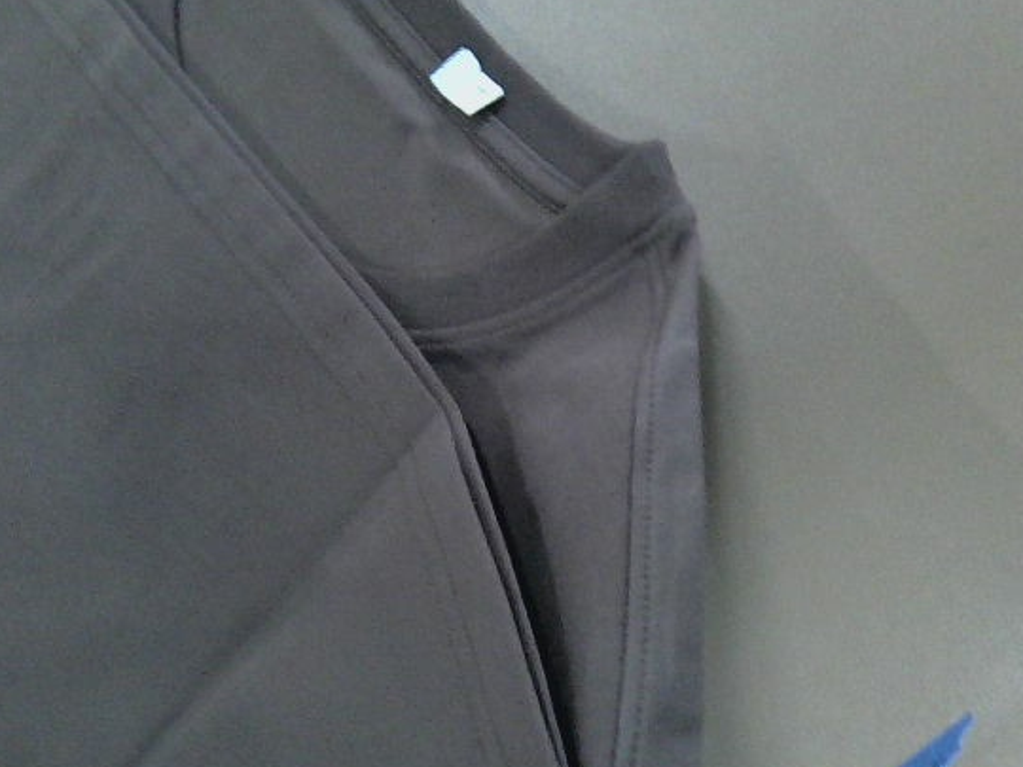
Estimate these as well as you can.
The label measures 13 mm across.
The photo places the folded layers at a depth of 270 mm.
